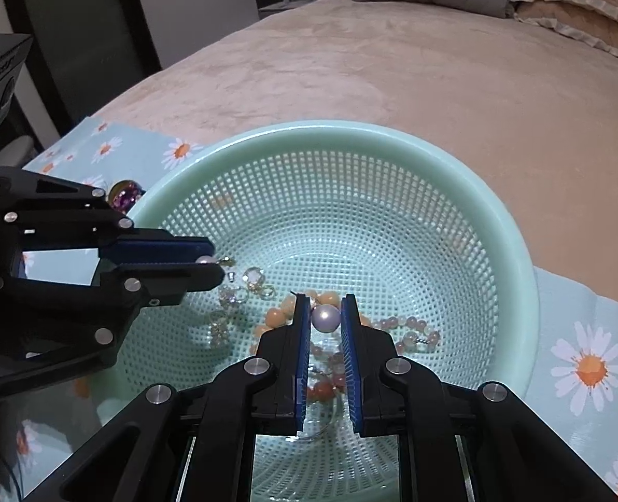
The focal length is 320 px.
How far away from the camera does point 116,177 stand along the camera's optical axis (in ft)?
1.119

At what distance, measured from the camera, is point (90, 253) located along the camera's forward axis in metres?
0.263

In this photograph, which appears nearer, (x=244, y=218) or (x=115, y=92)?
(x=244, y=218)

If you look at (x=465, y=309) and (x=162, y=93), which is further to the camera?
(x=162, y=93)

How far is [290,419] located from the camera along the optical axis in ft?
0.225

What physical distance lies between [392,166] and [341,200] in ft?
0.159

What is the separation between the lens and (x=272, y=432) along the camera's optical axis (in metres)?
0.069

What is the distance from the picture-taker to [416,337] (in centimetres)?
17.2

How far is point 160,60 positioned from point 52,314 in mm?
1888

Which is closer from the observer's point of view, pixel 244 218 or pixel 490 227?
pixel 490 227

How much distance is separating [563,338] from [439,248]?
0.104 metres

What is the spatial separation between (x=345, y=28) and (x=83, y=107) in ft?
4.673

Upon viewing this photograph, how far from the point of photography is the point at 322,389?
0.161 metres

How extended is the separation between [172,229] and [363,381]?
147 millimetres

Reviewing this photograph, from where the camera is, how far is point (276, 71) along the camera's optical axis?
1.506 feet

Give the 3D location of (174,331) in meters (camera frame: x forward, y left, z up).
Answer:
(0.179, 0.082, -0.050)

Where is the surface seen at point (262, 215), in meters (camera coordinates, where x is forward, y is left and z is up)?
(0.219, 0.032, 0.024)

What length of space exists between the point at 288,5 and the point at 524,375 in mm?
1688

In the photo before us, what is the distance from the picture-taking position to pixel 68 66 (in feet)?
3.400

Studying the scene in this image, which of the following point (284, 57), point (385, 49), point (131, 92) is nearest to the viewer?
point (385, 49)

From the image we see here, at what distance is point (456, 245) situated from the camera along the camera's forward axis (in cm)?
15.8

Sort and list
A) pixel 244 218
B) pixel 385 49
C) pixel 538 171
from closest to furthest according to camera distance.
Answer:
1. pixel 244 218
2. pixel 538 171
3. pixel 385 49

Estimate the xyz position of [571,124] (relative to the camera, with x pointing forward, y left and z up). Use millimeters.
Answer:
(275, -330, 151)
